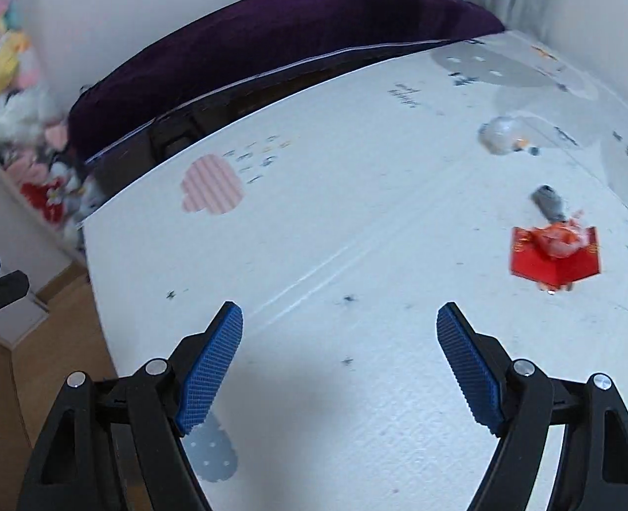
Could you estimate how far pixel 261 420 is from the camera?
31.4 cm

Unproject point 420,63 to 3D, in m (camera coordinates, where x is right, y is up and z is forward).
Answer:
(0.274, 0.502, 0.648)

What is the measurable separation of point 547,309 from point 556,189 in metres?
0.248

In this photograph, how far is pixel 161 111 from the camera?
52.8 centimetres

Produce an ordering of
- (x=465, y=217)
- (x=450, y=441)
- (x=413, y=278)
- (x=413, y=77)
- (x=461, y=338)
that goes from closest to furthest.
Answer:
(x=461, y=338) → (x=450, y=441) → (x=413, y=278) → (x=465, y=217) → (x=413, y=77)

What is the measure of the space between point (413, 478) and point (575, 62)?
1.512 metres

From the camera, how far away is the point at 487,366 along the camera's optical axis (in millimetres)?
72

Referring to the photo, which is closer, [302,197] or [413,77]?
[302,197]

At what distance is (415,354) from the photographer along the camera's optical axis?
0.336 metres

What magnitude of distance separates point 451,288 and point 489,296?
0.058 metres

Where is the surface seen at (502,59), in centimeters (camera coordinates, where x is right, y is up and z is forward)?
(59.9, 61.9, 67.8)

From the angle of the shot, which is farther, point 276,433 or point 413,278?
point 413,278

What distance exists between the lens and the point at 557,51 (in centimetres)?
75.6

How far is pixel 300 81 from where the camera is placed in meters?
0.652

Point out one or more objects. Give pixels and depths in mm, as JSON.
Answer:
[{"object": "red paper box", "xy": [556, 264], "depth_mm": 355}, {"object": "white play mat", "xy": [364, 255], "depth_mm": 401}, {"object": "dark grey wrapper", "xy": [548, 201], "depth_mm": 386}]

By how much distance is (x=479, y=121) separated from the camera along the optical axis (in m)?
0.511

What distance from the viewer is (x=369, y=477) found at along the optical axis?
10.74 inches

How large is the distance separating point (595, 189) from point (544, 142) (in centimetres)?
15.3
